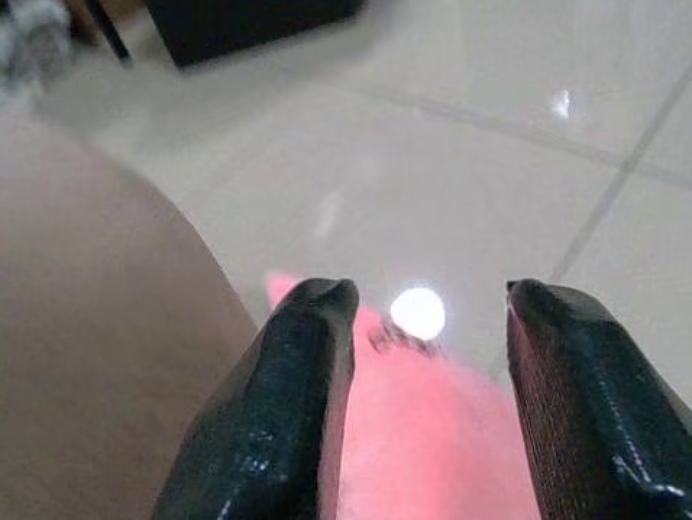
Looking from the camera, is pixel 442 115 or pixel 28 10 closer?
pixel 442 115

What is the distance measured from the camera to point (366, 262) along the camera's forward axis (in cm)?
77.3

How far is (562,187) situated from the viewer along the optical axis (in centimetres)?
77.7

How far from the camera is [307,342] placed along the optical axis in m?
0.072

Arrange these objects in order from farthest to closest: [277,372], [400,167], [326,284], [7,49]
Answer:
1. [7,49]
2. [400,167]
3. [326,284]
4. [277,372]

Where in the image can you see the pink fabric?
[423, 462]

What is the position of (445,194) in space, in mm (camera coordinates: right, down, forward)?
(139, -90, 814)

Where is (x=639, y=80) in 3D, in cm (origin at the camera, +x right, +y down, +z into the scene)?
(44.5, -27.2, 86.0)

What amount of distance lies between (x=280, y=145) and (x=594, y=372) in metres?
0.913

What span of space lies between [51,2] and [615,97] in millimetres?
1129

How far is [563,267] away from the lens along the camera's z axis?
702 millimetres

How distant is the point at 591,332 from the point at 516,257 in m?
0.680

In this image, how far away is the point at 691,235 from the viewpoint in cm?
68.6

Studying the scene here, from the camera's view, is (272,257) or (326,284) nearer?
(326,284)

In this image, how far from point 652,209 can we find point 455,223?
249mm

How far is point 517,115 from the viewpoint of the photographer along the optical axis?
0.874 m

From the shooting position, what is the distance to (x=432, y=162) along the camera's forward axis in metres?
0.855

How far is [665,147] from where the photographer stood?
0.778 metres
